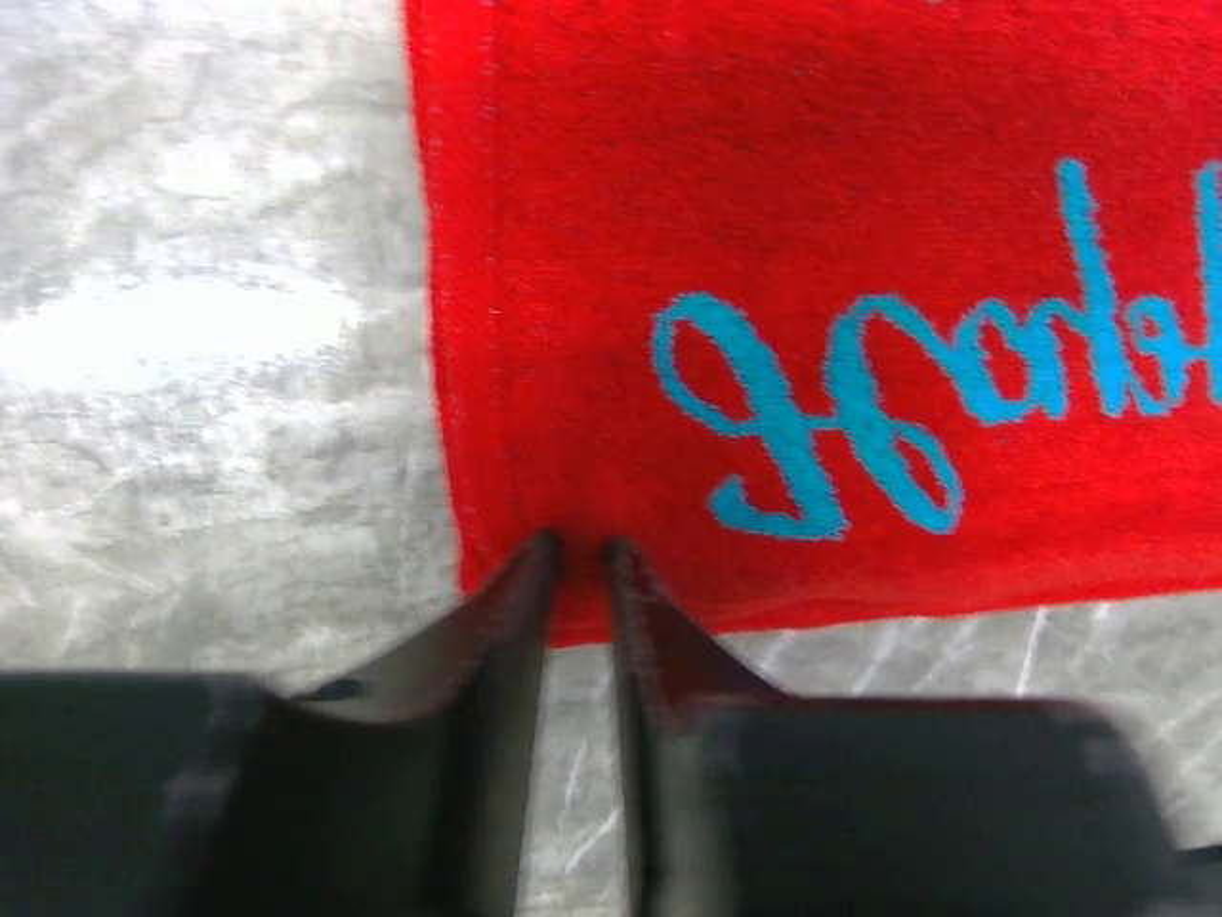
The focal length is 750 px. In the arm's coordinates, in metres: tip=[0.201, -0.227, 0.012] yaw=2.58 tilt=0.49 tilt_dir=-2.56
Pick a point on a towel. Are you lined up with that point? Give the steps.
Towel: pixel (829, 295)
Going straight down, the gripper lands at: (578, 550)
Gap right in the picture ~ 0.045 m
Gap up in the picture ~ 0.050 m
Picture right, in the arm's axes = (cos(yaw), sin(yaw)) = (cos(2.58), sin(2.58)) = (-0.846, 0.533)
Picture up, in the arm's axes = (-sin(yaw), cos(yaw)) = (-0.533, -0.846)
Move = gap right * picture right + gap up * picture up = 0.045 * (-0.846, 0.533) + 0.050 * (-0.533, -0.846) = (-0.065, -0.018) m
New position = tip + move = (0.201, -0.227) + (-0.065, -0.018) = (0.136, -0.245) m
Distance to move = sqrt((-0.065)**2 + (-0.018)**2) = 0.067 m
Lined up (within 0.02 m)? 0.067 >= 0.02, so no
